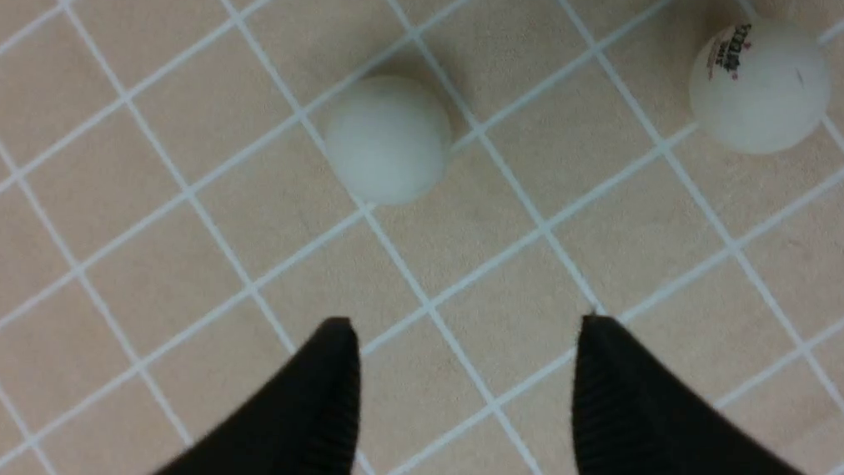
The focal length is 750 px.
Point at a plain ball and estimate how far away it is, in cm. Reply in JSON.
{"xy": [387, 138], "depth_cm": 22.0}
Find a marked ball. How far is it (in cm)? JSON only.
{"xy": [759, 87], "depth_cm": 21.1}
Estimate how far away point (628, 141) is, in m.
0.250
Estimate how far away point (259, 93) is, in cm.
25.7
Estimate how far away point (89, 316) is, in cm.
26.0
